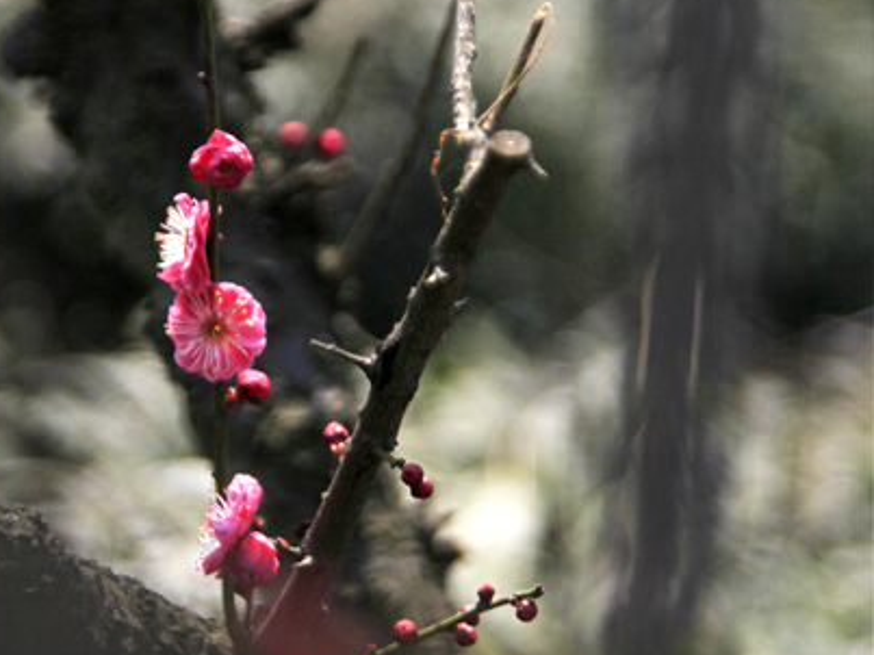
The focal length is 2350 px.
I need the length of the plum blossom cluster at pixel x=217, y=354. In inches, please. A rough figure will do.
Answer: 5
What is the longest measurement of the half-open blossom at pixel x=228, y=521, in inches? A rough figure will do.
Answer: 1
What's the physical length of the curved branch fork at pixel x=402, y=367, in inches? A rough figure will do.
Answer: 5
